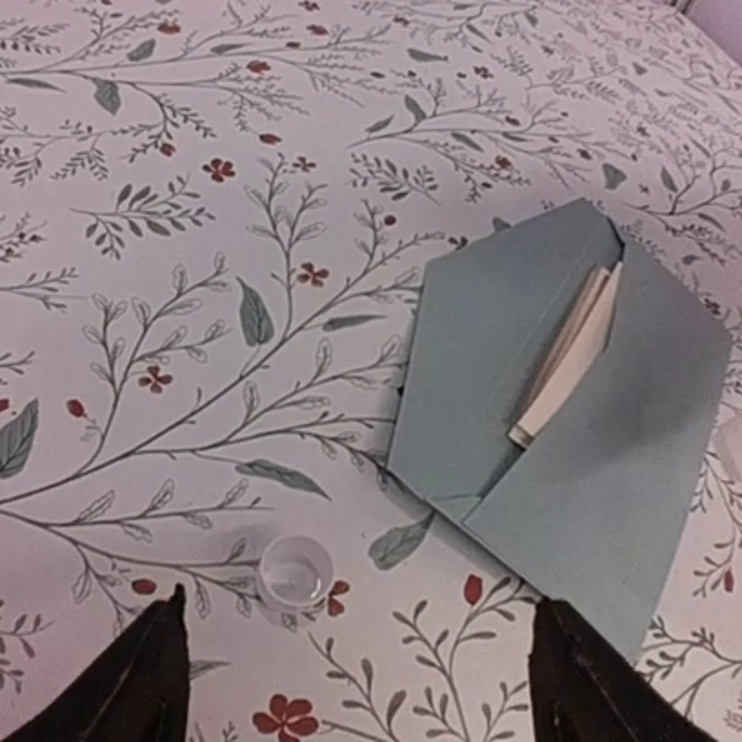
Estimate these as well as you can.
Q1. fingertips to the teal envelope @ x=579, y=510 under 40 cm? Reply YES or NO.
A1. YES

